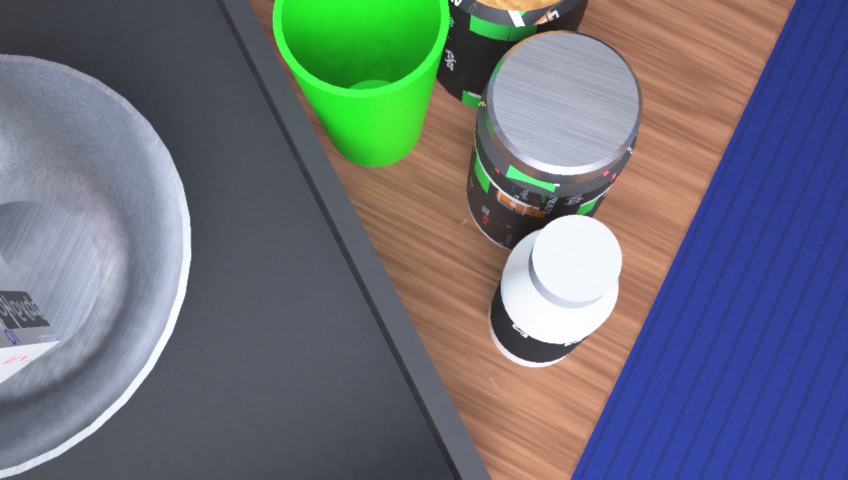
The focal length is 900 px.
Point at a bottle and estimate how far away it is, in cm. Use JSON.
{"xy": [555, 290], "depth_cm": 30.1}
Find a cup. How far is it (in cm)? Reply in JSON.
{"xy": [365, 61], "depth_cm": 43.0}
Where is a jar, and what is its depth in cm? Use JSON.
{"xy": [550, 134], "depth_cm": 32.2}
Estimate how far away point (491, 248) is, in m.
0.43
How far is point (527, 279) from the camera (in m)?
0.32
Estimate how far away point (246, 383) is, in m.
0.41
